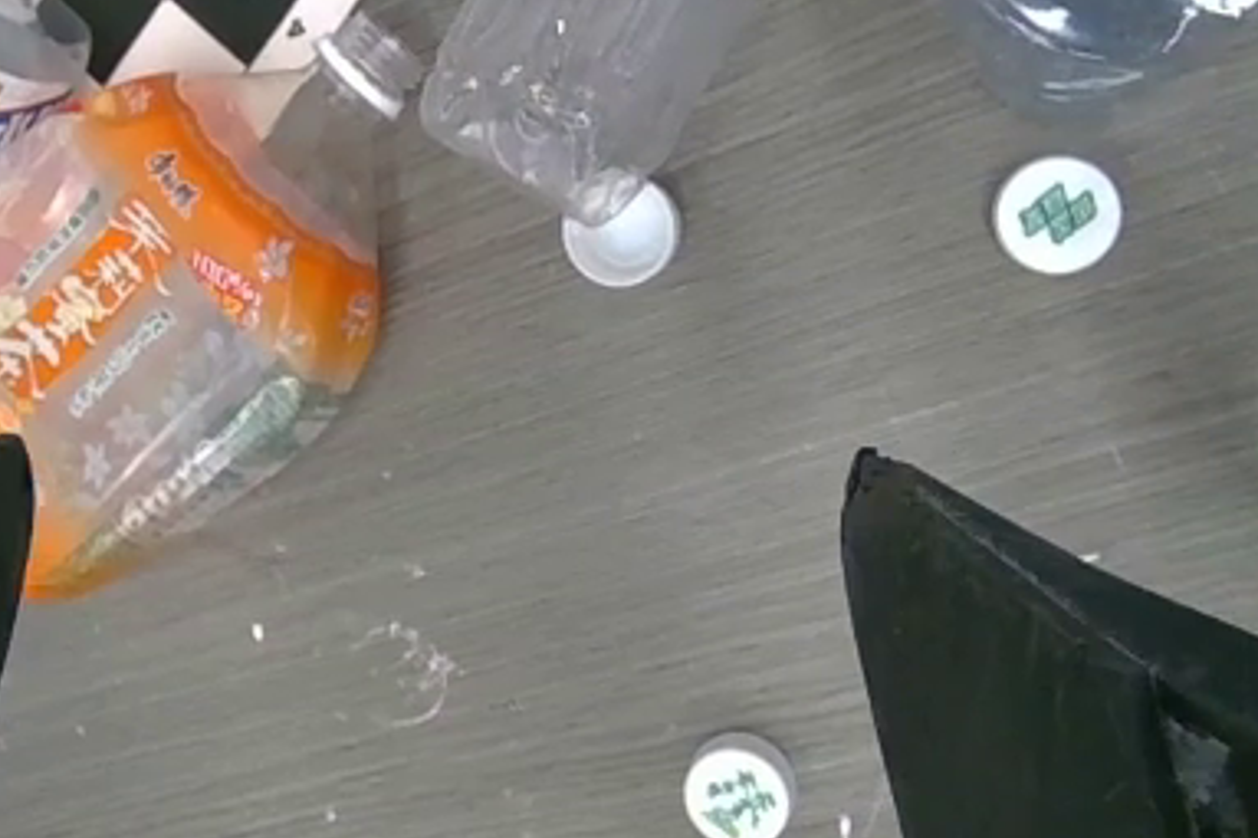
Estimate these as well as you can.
Suppose the lens faces north horizontally: is the orange bottle at (119,326) more to the east or west of the image centre?
west
Suppose the bottle caps and a cup placed at the exact middle of the image trade positions. Which way does the bottle caps travel, left or right?
left
Wedging a spacer between the orange bottle at (119,326) and the bottle caps, should it be placed just left or right of the orange bottle at (119,326) in the image?
right
